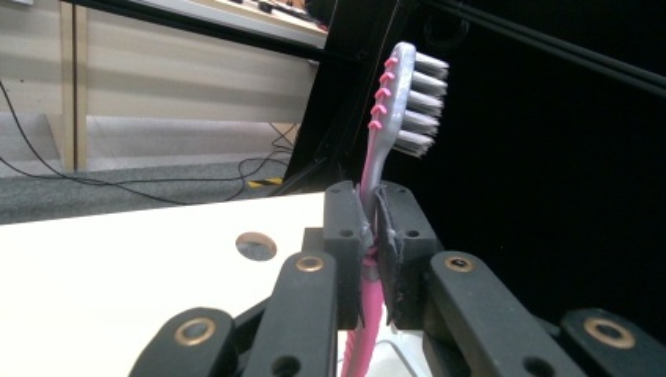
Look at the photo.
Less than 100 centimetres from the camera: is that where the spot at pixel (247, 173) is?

No.

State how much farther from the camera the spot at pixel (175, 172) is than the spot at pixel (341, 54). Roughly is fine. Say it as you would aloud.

Thirty centimetres.

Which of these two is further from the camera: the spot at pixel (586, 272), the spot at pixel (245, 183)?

The spot at pixel (245, 183).

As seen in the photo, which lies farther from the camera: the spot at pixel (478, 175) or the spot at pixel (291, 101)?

The spot at pixel (291, 101).

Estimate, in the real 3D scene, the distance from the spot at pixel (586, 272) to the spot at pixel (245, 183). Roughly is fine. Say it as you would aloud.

One hundred forty-four centimetres.

